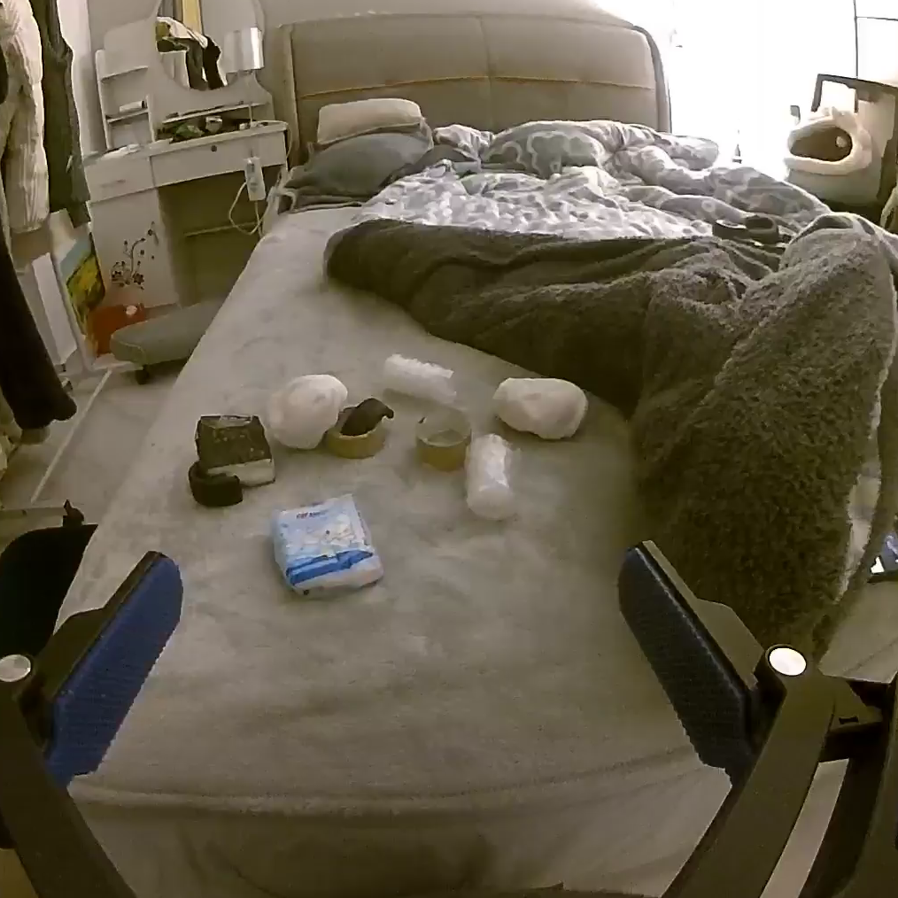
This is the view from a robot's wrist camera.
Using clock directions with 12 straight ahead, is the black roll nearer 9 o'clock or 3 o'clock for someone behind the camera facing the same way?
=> 9 o'clock.
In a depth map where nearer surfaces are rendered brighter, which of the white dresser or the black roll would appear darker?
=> The white dresser.
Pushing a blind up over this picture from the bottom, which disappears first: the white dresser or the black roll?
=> The black roll.
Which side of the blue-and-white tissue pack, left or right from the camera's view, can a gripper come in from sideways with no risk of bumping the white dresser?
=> Right.
